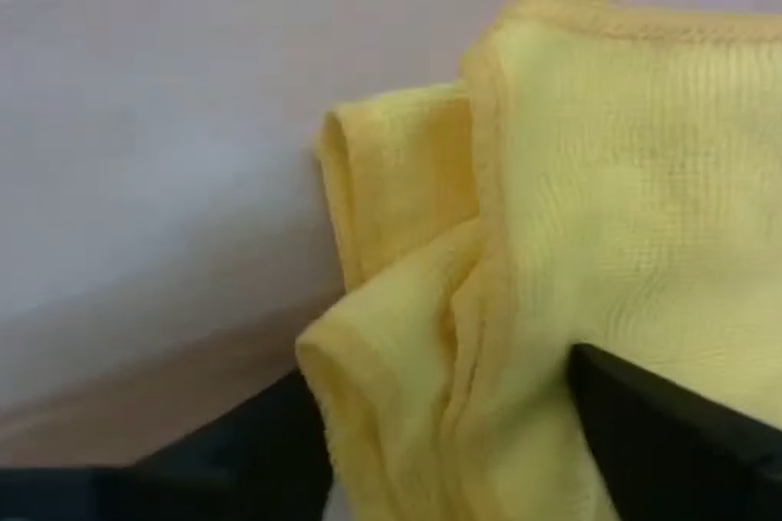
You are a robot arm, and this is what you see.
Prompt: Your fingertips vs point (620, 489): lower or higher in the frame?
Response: higher

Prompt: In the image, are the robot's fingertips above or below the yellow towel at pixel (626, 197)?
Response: below

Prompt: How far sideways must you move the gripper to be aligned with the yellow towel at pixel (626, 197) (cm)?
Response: 4 centimeters to the right

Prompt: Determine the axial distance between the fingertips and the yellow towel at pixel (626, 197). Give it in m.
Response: 0.02 meters

